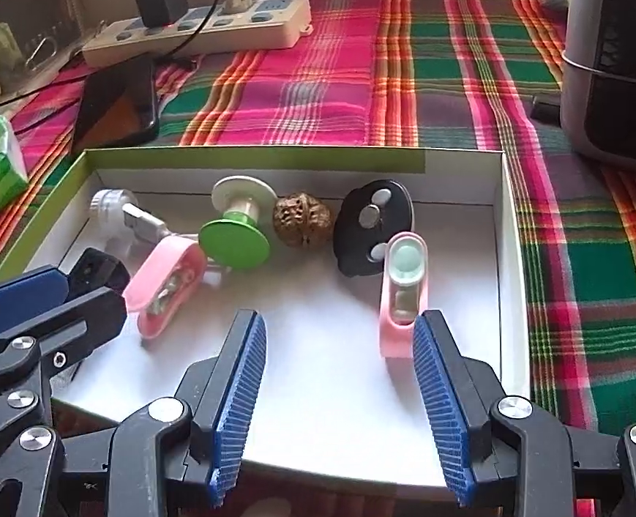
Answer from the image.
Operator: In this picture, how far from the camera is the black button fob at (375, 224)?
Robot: 7.4 inches
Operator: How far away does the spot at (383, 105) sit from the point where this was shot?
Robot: 11.4 inches
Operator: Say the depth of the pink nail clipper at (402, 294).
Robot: 6.6 inches
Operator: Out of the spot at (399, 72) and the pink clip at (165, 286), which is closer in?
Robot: The pink clip at (165, 286)
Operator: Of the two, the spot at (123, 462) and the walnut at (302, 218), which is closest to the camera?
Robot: The spot at (123, 462)
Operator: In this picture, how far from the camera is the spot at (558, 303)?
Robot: 7.0 inches
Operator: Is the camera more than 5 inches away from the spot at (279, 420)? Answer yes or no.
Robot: Yes
